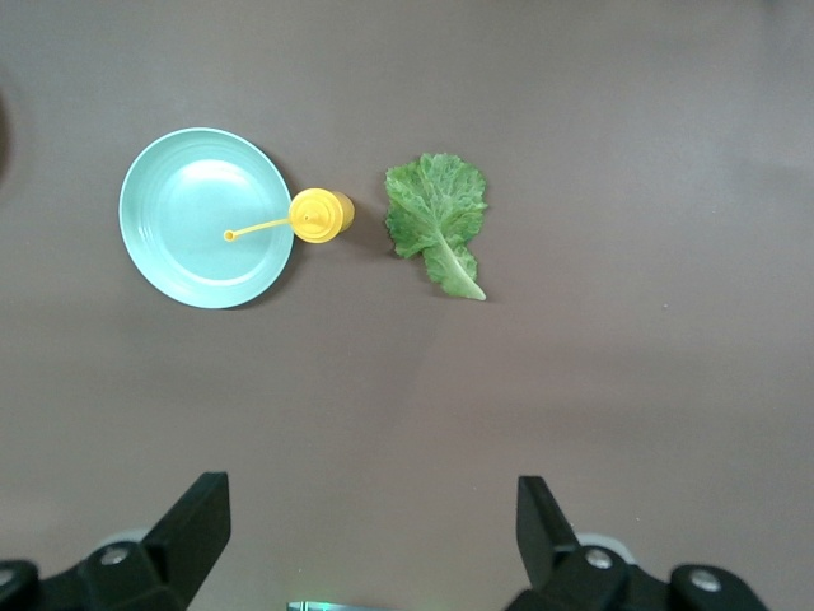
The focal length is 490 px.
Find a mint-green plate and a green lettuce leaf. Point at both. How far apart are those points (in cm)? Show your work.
Mint-green plate: at (201, 183), depth ~ 55.7 cm
Green lettuce leaf: at (436, 209), depth ~ 54.4 cm
Difference across the image ~ 26.9 cm
Depth difference = 55.7 - 54.4 = 1.3 cm
Distance = sqrt(difference across the image**2 + depth difference**2) = sqrt(26.9**2 + 1.3**2) = 26.9 cm
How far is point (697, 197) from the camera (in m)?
0.552
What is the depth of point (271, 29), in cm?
53.1
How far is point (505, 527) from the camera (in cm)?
63.6
